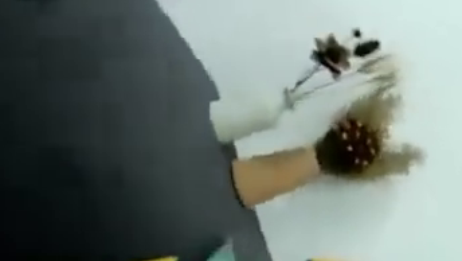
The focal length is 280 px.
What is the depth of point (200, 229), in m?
0.238
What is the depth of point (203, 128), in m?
0.382
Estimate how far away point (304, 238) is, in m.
0.563
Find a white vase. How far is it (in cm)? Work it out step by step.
Pixel: (238, 117)
Edges: (243, 96), (255, 133)
Apparent span = sqrt((255 - 243)**2 + (133 - 96)**2) = 39 px
Physical span ~ 6.4 cm
Depth = focal length * physical span / apparent span = 280 * 6.4 / 39 = 45.9 cm
